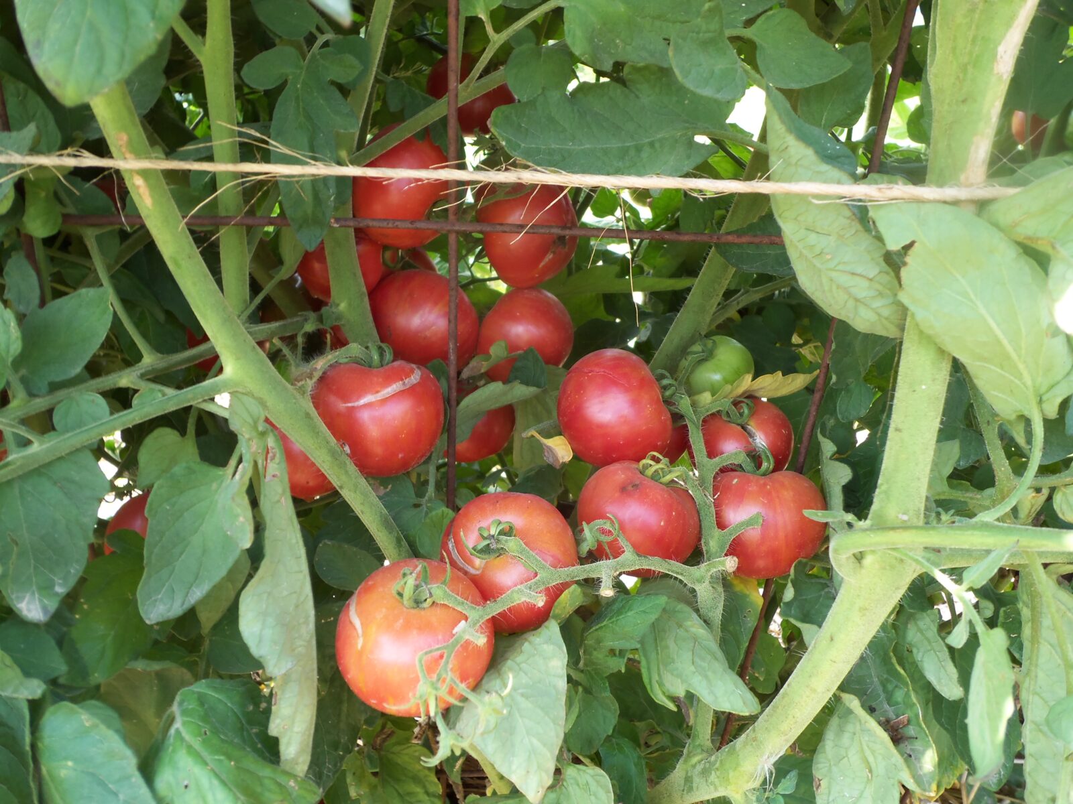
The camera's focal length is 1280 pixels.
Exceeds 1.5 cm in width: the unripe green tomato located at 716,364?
Yes
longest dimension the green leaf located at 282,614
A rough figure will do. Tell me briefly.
13 cm.
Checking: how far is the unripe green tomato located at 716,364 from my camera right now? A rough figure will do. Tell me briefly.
I'd say 63 cm.
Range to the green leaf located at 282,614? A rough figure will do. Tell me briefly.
Its depth is about 48 cm.
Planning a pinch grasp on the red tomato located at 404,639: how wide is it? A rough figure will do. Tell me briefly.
It's about 6 cm across.
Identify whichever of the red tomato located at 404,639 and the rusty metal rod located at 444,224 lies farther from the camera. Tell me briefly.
the rusty metal rod
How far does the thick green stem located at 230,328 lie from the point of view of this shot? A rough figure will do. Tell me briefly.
51 cm, roughly.
